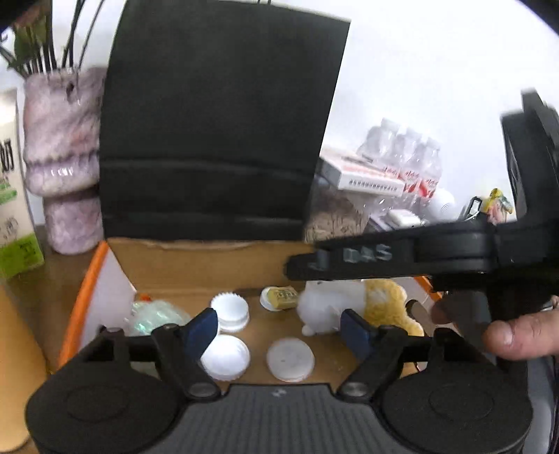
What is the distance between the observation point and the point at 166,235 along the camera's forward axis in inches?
11.68

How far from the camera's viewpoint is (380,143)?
39.3cm

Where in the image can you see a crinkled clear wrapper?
(154, 316)

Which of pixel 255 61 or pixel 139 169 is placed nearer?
pixel 255 61

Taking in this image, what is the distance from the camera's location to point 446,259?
0.08 meters

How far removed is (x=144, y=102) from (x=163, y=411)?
0.889 feet

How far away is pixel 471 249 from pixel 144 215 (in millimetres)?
306

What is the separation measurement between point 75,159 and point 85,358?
0.26m

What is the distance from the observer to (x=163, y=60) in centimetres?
18.7

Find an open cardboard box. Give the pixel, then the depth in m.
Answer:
[210, 258], 0.250 m

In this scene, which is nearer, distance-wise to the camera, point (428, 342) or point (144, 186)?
point (428, 342)

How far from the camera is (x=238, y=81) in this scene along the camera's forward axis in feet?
0.72

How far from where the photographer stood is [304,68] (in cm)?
22.5

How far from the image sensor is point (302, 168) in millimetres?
294

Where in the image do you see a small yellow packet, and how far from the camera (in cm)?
[284, 296], 27.5 cm

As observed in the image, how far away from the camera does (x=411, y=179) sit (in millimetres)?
420

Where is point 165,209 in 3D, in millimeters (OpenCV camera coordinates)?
(-133, -50, 280)

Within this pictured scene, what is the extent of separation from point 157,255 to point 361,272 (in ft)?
0.64

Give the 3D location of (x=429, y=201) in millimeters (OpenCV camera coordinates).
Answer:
(312, -105, 469)

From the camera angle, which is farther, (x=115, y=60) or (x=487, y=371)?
(x=115, y=60)
